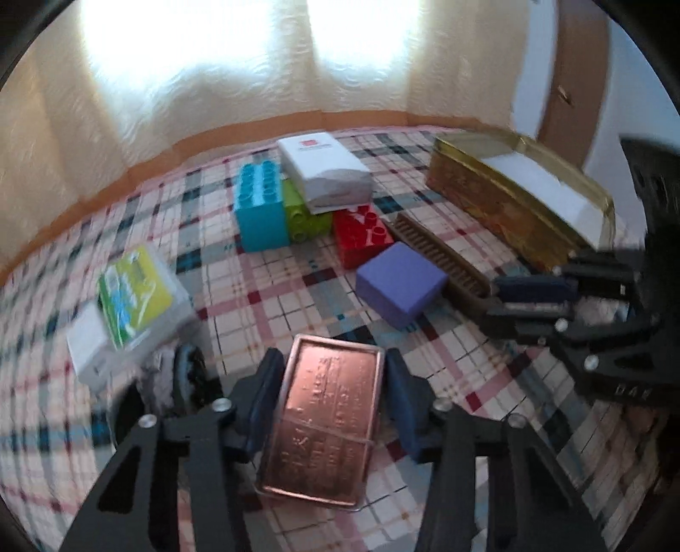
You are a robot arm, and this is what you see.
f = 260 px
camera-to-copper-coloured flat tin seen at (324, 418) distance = 0.095 m.
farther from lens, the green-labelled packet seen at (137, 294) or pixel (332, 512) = The green-labelled packet seen at (137, 294).
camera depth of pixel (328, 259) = 0.171 m.
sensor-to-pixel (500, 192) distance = 0.167 m.
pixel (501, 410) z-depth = 0.106 m.
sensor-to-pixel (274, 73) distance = 0.226 m.
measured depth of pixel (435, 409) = 0.074 m.
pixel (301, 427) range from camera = 0.092 m.
